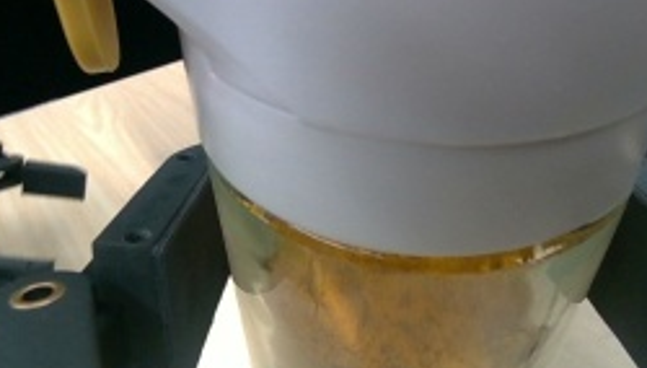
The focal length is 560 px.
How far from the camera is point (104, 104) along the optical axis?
0.61 m

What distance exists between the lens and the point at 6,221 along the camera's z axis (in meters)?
0.48

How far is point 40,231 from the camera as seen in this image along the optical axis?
1.535ft

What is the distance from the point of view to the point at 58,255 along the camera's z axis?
0.45 m

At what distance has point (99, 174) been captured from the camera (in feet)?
1.71
